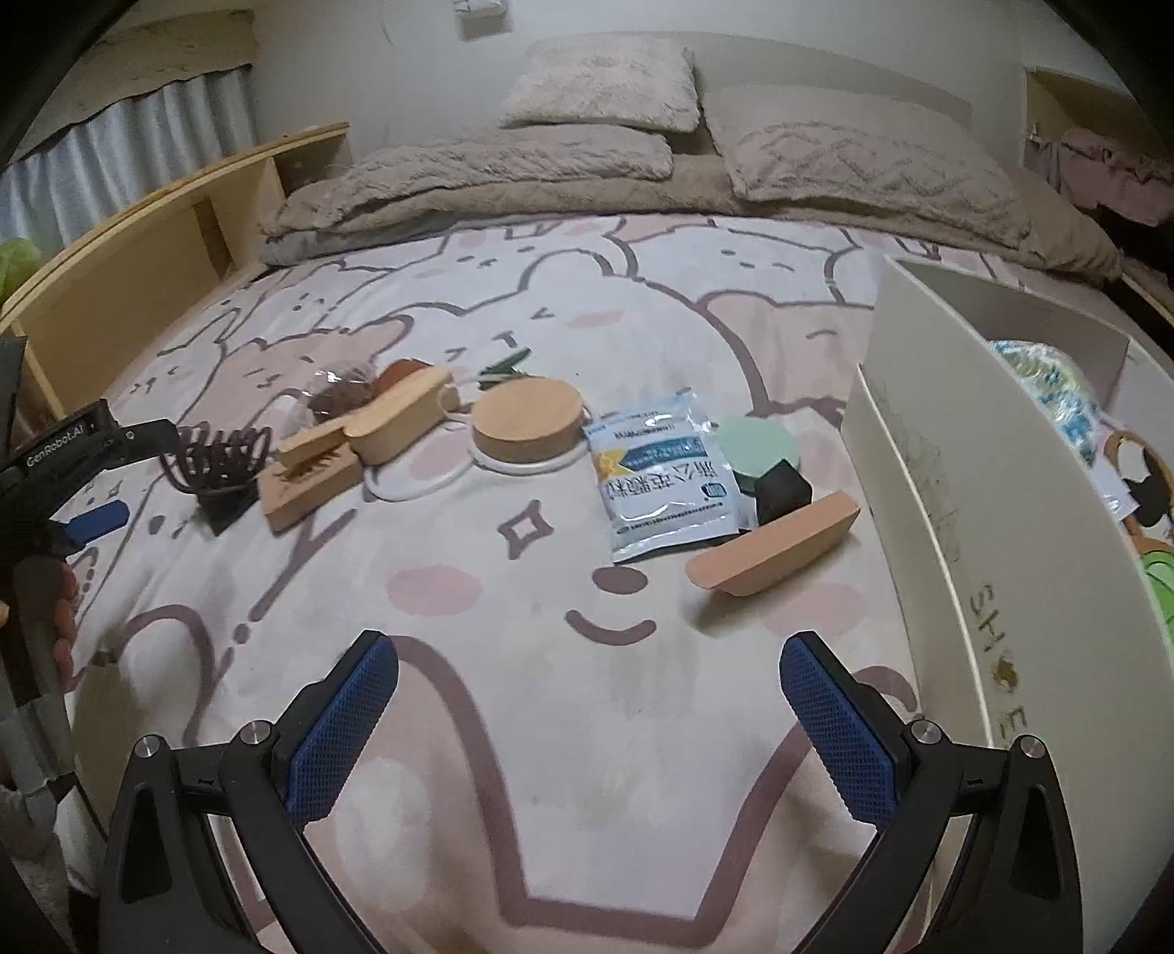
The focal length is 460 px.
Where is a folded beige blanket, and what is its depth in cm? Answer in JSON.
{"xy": [588, 170], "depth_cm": 59.7}
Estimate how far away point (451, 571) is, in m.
0.207
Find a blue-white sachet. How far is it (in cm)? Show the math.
Location: (664, 474)
Edges: (599, 490), (726, 460)
Span in pixels = √((726 − 599)² + (490 − 460)²) = 130 px
Physical span ≈ 6.7 cm
Depth = focal length × physical span ÷ span in pixels = 460 × 6.7 ÷ 130 = 23.7 cm
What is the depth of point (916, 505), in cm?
15.3
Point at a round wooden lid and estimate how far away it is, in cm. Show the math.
Location: (525, 417)
Edges: (472, 431), (583, 409)
Span in pixels = √((583 − 472)² + (431 − 409)²) = 113 px
Physical span ≈ 6.4 cm
Depth = focal length × physical span ÷ span in pixels = 460 × 6.4 ÷ 113 = 26.1 cm
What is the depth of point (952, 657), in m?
0.118
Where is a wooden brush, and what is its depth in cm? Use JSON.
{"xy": [773, 543], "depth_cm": 17.2}
